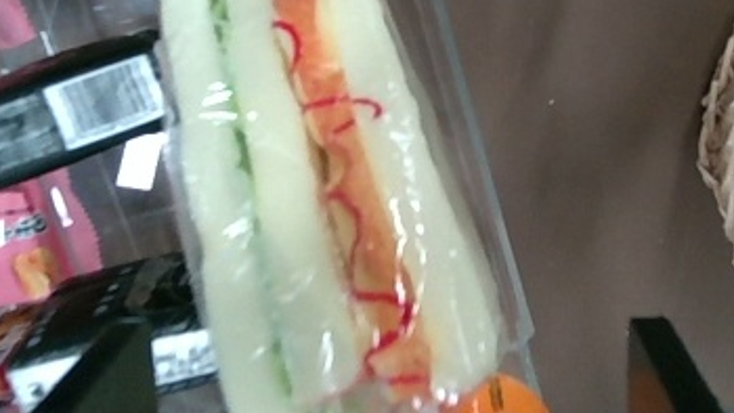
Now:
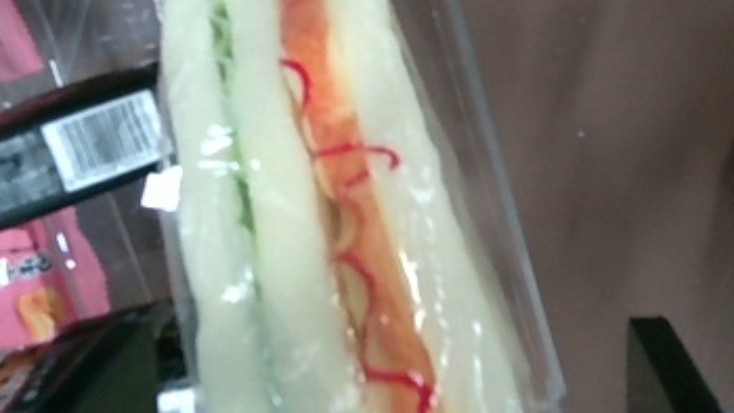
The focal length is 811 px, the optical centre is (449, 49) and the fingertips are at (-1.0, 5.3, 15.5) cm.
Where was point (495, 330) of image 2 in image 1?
[469, 257]
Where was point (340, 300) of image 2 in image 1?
[330, 232]
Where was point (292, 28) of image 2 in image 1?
out of view
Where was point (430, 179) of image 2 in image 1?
[410, 125]
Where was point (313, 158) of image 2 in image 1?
[304, 109]
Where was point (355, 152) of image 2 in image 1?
[343, 104]
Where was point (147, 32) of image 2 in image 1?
[141, 1]
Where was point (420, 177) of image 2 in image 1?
[401, 124]
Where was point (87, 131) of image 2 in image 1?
[86, 92]
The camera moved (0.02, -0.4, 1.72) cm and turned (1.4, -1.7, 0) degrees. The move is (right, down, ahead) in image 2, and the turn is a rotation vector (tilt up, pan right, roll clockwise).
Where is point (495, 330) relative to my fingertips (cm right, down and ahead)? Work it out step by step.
Match in image 1: (469, 257)
Lens distortion: small
With the camera's turn undone = (469, 257) rotated by (-1.4, 1.7, 0) degrees = (493, 279)
Shift in y = 279 − 330 = -51 px
Pixels from centre = 279 − 49 = 230 px
Depth = (focal length × move down − pixels from centre × move ahead) / shift = (811 × (-0.4) − 230 × 1.72) / (-51) = (-324.4 − 395.6) / (-51) = -720 / (-51) = 14.1 cm
Right of the camera = (x − centre x) × depth / focal length = (495 − 449) × 14.1 / 811 = 0.8 cm
Down from the camera = (y − centre y) × depth / focal length = (330 − 49) × 14.1 / 811 = 4.9 cm
Offset = (right, down, depth) − fingertips = (0.8, 4.9, 14.1) − (-1.0, 5.3, 15.5) = (1.8, -0.4, -1.4) cm
If I closed now, would that point be between the fingertips? yes
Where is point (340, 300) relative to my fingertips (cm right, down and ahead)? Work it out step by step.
Match in image 1: (330, 232)
Lens distortion: small
With the camera's turn undone = (330, 232) rotated by (-1.4, 1.7, 0) degrees = (354, 252)
Shift in y = 252 − 300 = -48 px
Pixels from centre = 252 − 49 = 203 px
Depth = (focal length × move down − pixels from centre × move ahead) / shift = (811 × (-0.4) − 203 × 1.72) / (-48) = (-324.4 − 349.16) / (-48) = -673.56 / (-48) = 14.0 cm
Right of the camera = (x − centre x) × depth / focal length = (340 − 449) × 14.0 / 811 = -1.9 cm
Down from the camera = (y − centre y) × depth / focal length = (300 − 49) × 14.0 / 811 = 4.3 cm
Offset = (right, down, depth) − fingertips = (-1.9, 4.3, 14.0) − (-1.0, 5.3, 15.5) = (-0.9, -1.0, -1.5) cm
If I closed now, would that point be between the fingertips? maybe
